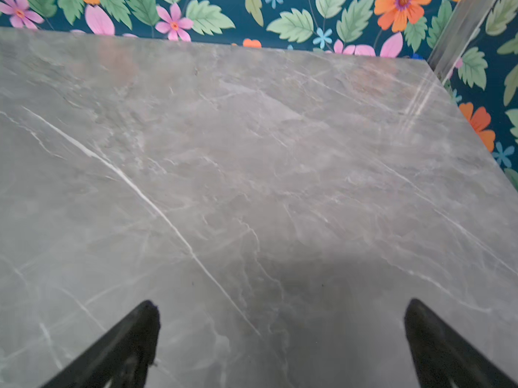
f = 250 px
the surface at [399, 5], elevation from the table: 7.1 centimeters.
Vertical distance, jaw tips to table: 9.0 centimeters.
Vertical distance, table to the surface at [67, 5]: 3.2 centimeters.
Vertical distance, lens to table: 19.5 centimeters.
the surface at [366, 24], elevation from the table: 4.2 centimeters.
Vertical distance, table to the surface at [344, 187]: 0.0 centimeters.
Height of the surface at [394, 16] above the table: 5.7 centimeters.
